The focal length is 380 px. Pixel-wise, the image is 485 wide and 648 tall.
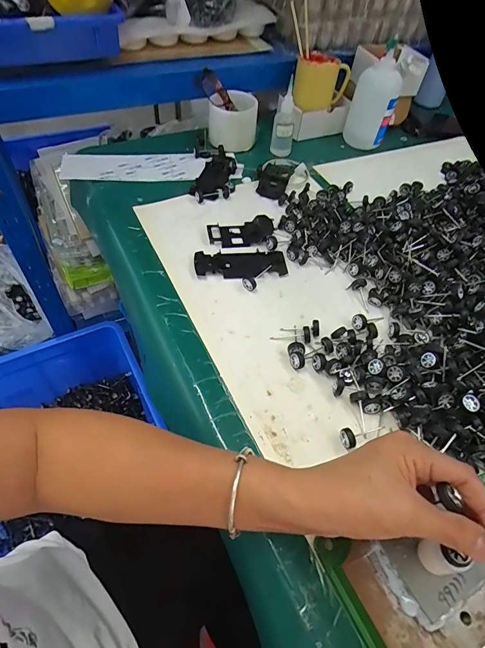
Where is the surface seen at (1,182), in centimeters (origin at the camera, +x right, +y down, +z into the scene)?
(-40.7, -23.9, 63.9)

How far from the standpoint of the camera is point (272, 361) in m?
0.436

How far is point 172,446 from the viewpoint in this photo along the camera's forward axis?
11.25 inches

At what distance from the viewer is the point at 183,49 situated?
67.9 cm

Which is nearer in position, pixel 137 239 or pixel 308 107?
pixel 137 239

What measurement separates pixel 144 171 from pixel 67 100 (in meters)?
0.151

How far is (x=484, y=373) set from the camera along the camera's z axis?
0.406m

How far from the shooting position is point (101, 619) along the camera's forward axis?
0.364 meters

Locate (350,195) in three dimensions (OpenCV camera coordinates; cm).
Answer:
(18.4, -21.8, 64.1)

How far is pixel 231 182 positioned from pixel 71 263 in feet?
1.484

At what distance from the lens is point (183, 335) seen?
44.6 cm

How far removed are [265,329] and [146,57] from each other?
554mm

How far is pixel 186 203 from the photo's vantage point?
1.963 feet

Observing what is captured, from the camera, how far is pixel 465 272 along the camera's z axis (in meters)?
0.484

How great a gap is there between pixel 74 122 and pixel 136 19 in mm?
743

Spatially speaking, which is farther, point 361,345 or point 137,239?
point 137,239

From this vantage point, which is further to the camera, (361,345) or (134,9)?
(134,9)

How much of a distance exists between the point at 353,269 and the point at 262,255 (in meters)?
0.129

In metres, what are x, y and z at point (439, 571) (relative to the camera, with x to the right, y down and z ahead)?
(0.148, 0.186, 0.285)

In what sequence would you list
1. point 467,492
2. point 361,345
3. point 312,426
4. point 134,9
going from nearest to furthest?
point 467,492 → point 312,426 → point 361,345 → point 134,9

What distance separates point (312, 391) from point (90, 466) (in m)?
0.237

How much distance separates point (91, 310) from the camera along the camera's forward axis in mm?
1015

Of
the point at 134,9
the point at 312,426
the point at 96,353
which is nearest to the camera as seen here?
the point at 312,426
